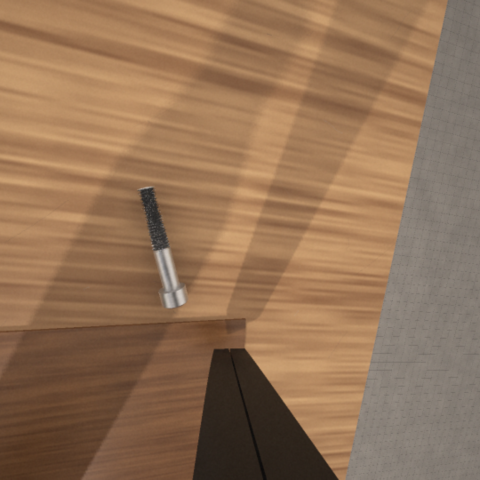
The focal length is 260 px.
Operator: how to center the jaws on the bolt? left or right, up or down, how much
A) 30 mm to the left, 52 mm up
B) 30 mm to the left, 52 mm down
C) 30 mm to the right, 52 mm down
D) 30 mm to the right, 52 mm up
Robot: A
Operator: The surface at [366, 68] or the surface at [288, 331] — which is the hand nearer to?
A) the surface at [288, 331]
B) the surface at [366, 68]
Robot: A
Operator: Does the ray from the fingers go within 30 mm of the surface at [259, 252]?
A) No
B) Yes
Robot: A
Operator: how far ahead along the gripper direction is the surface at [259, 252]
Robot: 8 mm
